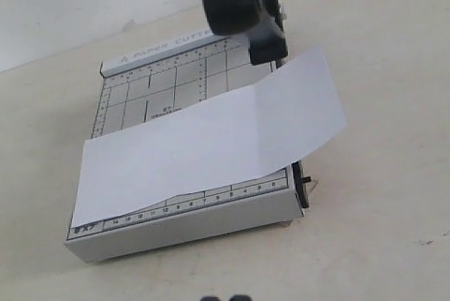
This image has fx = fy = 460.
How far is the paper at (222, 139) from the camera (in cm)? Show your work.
True size: about 21.4 cm
Edge pixels: (76, 199), (336, 93)
Apparent size = sqrt((336 - 76)^2 + (199 - 93)^2) = 281 px
Depth = focal length * true size / apparent size = 460 * 21.4 / 281 = 35.0 cm
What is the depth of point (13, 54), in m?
0.64
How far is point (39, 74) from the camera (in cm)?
61.3
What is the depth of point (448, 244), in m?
0.29
